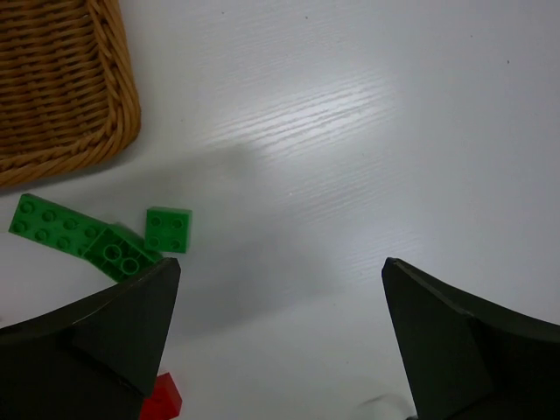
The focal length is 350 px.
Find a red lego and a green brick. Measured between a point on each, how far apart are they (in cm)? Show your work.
Red lego: at (162, 406), depth ≈ 28.3 cm
Green brick: at (168, 225), depth ≈ 25.9 cm
Difference across the image ≈ 15.2 cm
Depth difference = 28.3 - 25.9 = 2.4 cm
Straight-line distance = sqrt(difference across the image^2 + depth difference^2) = sqrt(15.2^2 + 2.4^2) = 15.4 cm
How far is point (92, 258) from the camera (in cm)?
25.5
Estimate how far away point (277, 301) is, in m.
0.299
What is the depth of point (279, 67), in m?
0.267
